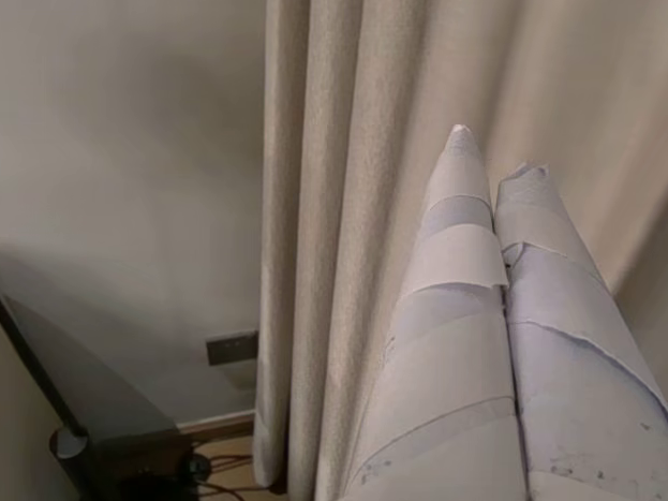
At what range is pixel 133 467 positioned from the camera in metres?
1.425

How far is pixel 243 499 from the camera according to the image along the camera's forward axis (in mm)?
1400

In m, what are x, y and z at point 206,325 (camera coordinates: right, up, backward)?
(-0.204, -0.124, -1.193)

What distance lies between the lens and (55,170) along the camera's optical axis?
2.874ft

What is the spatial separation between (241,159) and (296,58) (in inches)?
12.48

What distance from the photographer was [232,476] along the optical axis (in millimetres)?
1433

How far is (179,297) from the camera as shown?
1.123 meters

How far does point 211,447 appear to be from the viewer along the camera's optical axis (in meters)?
1.454

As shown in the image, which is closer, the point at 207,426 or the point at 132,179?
the point at 132,179

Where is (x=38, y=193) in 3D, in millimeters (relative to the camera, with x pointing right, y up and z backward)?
(-353, 69, -901)

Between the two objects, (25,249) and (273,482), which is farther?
(273,482)

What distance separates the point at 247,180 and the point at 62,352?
0.458 metres

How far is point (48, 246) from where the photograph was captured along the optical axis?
0.975 meters

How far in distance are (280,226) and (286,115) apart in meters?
0.168

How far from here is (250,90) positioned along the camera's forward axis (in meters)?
0.837

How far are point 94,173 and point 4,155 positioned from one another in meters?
0.096

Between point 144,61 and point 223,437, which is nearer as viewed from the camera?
point 144,61

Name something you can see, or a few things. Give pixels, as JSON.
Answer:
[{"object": "heavy drape", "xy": [387, 43]}]
